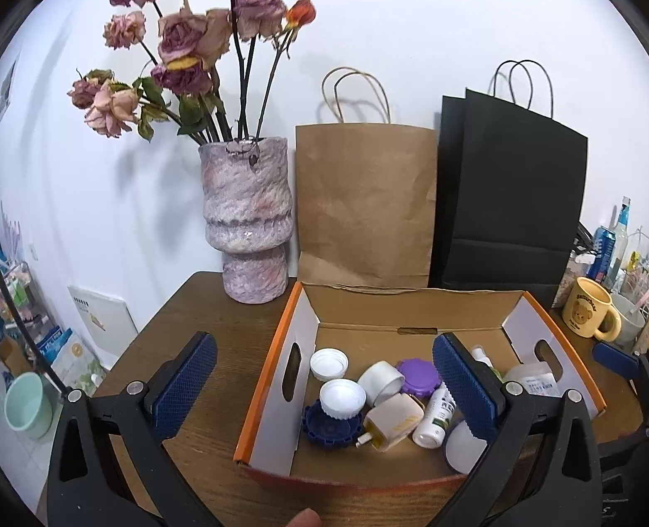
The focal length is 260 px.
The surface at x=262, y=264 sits 357 mm from the camera.
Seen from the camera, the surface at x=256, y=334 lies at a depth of 322 mm.
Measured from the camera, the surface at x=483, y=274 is 317 mm away.
